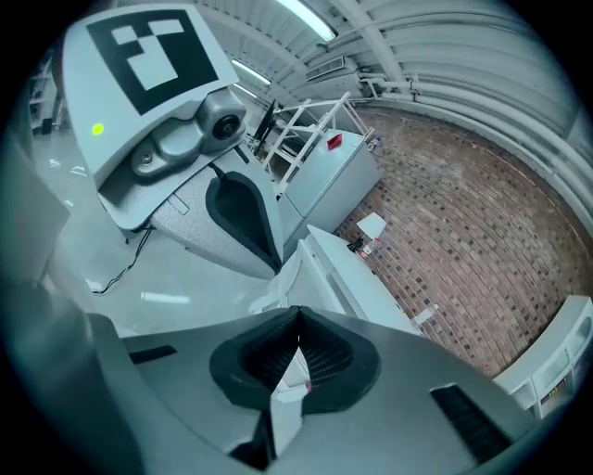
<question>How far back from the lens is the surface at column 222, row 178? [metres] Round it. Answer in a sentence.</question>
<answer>From the lens, the surface at column 222, row 178 is about 0.11m away.</answer>
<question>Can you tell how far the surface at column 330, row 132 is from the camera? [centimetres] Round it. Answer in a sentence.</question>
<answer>The estimated depth of the surface at column 330, row 132 from the camera is 118cm.</answer>
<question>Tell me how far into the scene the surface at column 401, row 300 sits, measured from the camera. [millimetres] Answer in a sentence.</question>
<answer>In this image, the depth of the surface at column 401, row 300 is roughly 998mm.</answer>
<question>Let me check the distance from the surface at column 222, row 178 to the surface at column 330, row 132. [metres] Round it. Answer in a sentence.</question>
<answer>The vector from the surface at column 222, row 178 to the surface at column 330, row 132 has a length of 1.52m.</answer>
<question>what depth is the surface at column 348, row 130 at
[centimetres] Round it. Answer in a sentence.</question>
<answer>Along the camera's viewing axis, the surface at column 348, row 130 is 160cm out.</answer>
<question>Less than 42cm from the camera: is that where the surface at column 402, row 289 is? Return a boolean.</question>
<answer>False</answer>
